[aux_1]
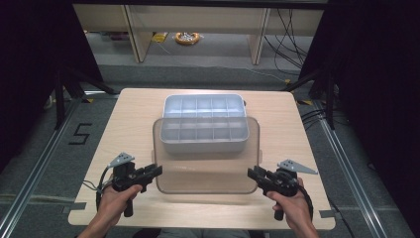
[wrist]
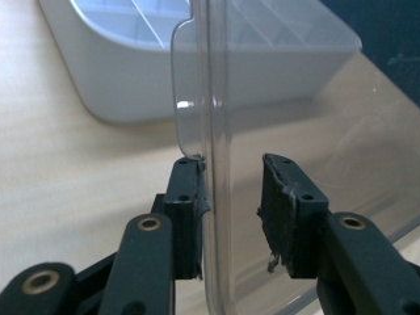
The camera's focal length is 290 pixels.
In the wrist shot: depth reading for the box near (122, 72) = 17.9 cm
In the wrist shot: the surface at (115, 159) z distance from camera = 20.9 cm
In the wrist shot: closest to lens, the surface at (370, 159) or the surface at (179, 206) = The surface at (179, 206)
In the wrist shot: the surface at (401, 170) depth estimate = 24.3 cm
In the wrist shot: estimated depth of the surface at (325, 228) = 7.1 cm
